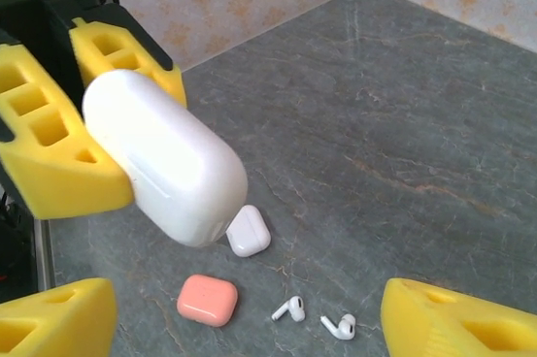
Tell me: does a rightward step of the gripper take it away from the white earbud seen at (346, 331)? No.
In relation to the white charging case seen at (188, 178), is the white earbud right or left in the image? Right.
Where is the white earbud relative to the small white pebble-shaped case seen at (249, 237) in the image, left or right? Right.
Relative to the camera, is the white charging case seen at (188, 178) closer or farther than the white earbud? Closer.
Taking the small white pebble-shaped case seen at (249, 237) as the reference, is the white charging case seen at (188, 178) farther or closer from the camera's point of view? Closer.
